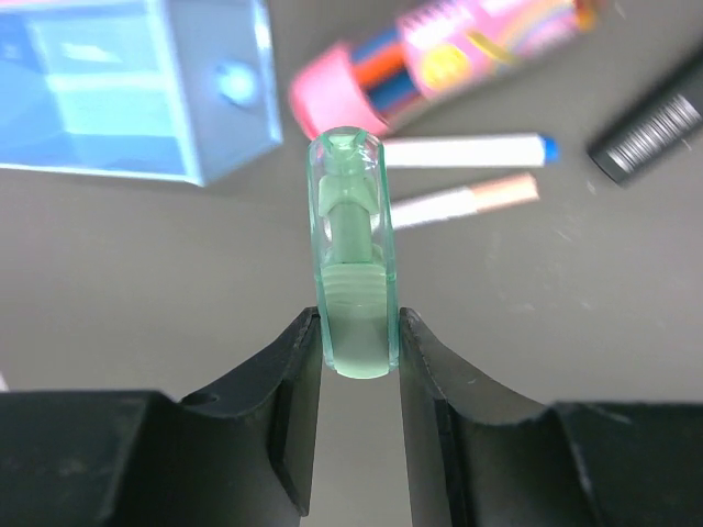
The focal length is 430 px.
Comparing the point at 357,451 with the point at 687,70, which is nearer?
the point at 687,70

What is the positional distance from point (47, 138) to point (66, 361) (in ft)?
0.820

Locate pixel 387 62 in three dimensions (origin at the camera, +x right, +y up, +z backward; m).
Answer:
(0.012, 0.083, -0.176)

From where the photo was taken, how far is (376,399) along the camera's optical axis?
309 millimetres

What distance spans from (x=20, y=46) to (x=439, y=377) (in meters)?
0.321

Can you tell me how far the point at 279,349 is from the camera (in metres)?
0.105

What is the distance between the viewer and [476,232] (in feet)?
0.764

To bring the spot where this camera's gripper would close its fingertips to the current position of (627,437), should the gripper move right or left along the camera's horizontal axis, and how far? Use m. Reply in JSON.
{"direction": "right", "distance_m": 0.019}

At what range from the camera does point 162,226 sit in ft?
1.006

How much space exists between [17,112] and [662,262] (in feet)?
1.232

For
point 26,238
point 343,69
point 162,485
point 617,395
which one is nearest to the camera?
point 162,485

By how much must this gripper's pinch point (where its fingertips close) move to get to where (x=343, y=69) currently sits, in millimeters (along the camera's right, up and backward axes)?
(-7, 102, -33)

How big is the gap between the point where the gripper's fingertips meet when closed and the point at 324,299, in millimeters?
25

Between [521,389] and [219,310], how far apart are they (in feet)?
0.716

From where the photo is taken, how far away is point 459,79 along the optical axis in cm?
17.2

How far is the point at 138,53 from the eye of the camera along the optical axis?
249 millimetres

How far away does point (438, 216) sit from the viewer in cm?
22.9

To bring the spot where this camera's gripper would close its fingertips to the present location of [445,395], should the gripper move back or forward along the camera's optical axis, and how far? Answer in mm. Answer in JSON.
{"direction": "back", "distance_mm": 73}

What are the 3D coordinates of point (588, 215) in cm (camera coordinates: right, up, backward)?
(11.4, 2.4, -21.1)

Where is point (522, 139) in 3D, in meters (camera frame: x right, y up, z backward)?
(0.077, 0.058, -0.200)

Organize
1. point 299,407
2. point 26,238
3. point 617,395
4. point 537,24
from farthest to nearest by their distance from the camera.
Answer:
point 26,238, point 617,395, point 537,24, point 299,407

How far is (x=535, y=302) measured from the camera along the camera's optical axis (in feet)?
0.783

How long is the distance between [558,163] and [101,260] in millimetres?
337

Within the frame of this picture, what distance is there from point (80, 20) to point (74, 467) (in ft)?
1.008

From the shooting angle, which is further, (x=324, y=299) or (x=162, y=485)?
(x=324, y=299)

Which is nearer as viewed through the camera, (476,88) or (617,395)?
(476,88)

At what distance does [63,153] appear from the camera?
24.8 centimetres
